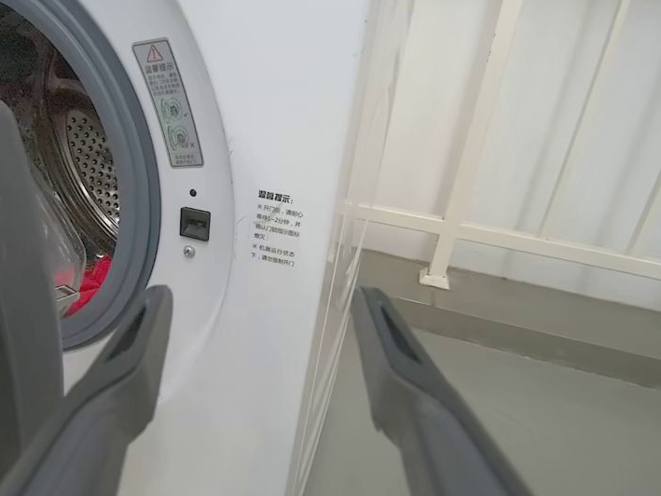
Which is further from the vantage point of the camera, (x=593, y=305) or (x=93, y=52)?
(x=593, y=305)

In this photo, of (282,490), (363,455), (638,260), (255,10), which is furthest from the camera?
(638,260)

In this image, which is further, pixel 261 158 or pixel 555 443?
pixel 555 443

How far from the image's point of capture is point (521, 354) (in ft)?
3.755

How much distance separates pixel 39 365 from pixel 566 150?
50.71 inches

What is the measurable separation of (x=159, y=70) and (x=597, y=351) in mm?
1138

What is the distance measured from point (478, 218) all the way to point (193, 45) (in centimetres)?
113.6

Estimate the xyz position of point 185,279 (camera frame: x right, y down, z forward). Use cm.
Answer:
(-10.8, 2.3, 32.6)

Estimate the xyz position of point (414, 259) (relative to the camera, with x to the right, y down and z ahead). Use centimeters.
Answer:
(23.0, 3.4, 136.3)

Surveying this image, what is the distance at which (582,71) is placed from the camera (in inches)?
45.82

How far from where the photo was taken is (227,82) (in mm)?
256

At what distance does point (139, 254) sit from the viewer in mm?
324

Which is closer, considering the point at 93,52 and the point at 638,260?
the point at 93,52

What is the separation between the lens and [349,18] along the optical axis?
237 millimetres

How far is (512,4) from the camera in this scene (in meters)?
1.018

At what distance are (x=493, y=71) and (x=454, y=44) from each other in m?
0.163

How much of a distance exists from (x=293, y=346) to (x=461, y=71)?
1064mm

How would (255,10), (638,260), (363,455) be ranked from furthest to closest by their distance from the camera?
(638,260), (363,455), (255,10)

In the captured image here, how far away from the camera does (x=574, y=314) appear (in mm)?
1239

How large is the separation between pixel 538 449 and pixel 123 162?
86.2 cm

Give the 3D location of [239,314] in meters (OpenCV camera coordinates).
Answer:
(-0.063, 0.046, 0.308)

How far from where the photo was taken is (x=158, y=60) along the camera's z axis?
27.6 cm

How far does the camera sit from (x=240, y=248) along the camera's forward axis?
0.290 meters
